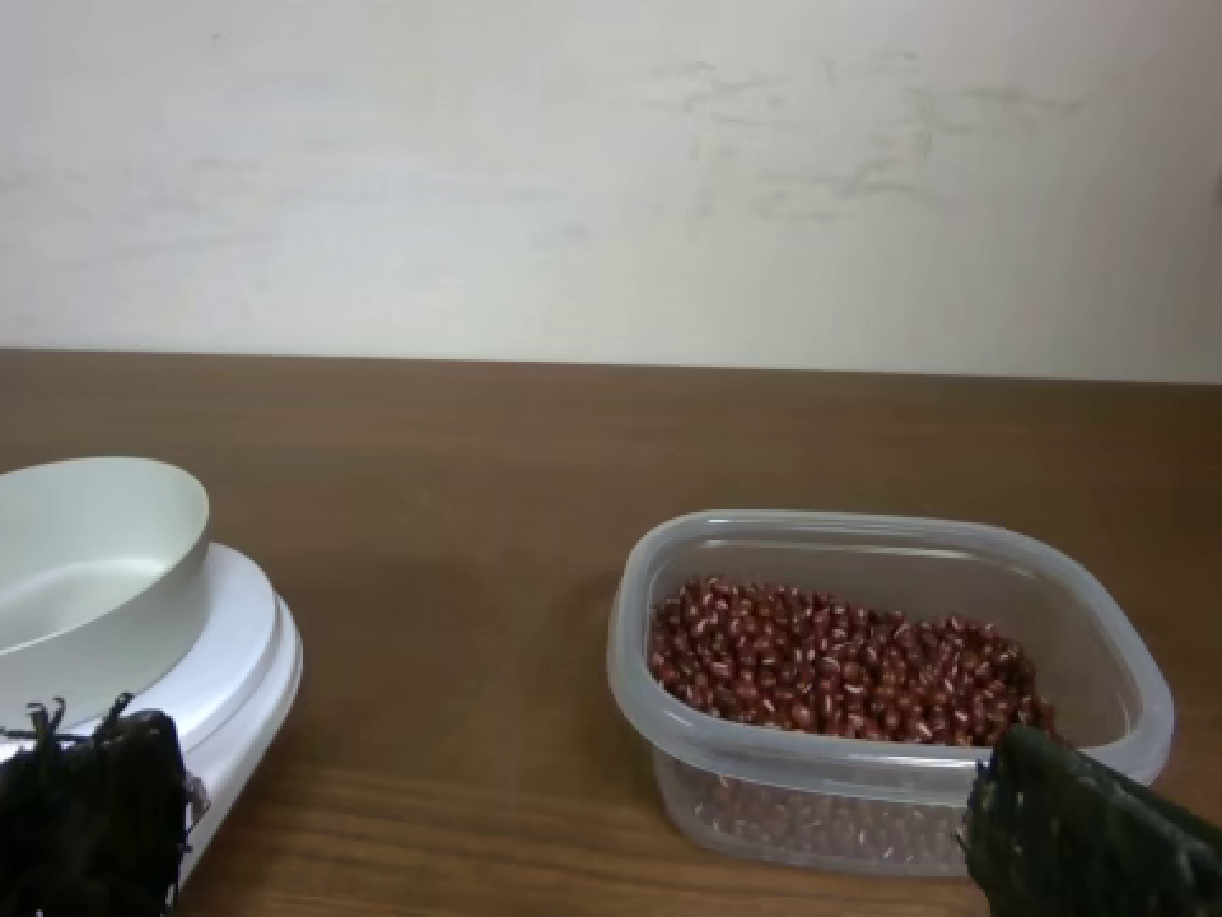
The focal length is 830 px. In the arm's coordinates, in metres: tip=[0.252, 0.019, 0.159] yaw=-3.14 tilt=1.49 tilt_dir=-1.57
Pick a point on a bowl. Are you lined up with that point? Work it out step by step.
Bowl: at (6, 602)
Spot straight below the gripper: below the image
Offset right in the image: about -0.236 m
Offset up in the image: about 0.187 m
Image right, in the arm's axes = (cos(yaw), sin(yaw)) = (cos(-3.14), sin(-3.14)) = (-1.000, -0.002)
Image up, in the arm's axes = (-sin(yaw), cos(yaw)) = (0.002, -1.000)
Move = offset right * image right + offset up * image up = -0.236 * (-1.000, -0.002) + 0.187 * (0.002, -1.000) = (0.236, -0.187) m
New position = tip + move = (0.252, 0.019) + (0.236, -0.187) = (0.488, -0.168) m
Length of the move = sqrt(0.236^2 + (-0.187)^2) = 0.301 m
Lined up (within 0.02 m)? 0.301 >= 0.02, so no
